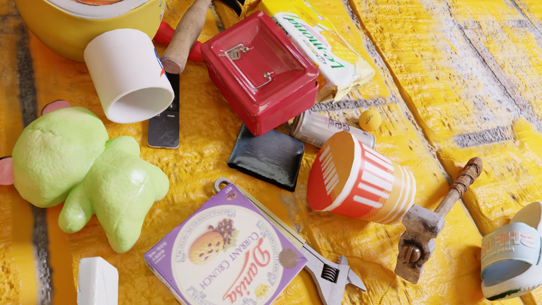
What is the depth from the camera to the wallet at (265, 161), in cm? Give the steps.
Edge pixels: (235, 141), (299, 167)
Real size parallel to the image plane ≈ 11.0 cm
Apparent size = sqrt((299 - 235)^2 + (167 - 141)^2) = 69 px
Focal length ≈ 390 px
Depth = focal length * real size / apparent size = 390 * 11.0 / 69 = 62.2 cm
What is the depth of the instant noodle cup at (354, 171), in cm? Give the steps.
Edge pixels: (310, 169), (416, 191)
Real size parallel to the image plane ≈ 16.4 cm
Apparent size = sqrt((416 - 310)^2 + (191 - 169)^2) = 108 px
Depth = focal length * real size / apparent size = 390 * 16.4 / 108 = 59.2 cm
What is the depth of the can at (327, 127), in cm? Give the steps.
Edge pixels: (294, 118), (373, 148)
Real size parallel to the image plane ≈ 14.2 cm
Apparent size = sqrt((373 - 294)^2 + (148 - 118)^2) = 85 px
Depth = focal length * real size / apparent size = 390 * 14.2 / 85 = 65.2 cm
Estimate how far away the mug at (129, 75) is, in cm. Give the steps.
Edge pixels: (111, 30), (145, 120)
Real size parallel to the image plane ≈ 13.1 cm
Apparent size = sqrt((145 - 111)^2 + (120 - 30)^2) = 96 px
Depth = focal length * real size / apparent size = 390 * 13.1 / 96 = 53.2 cm
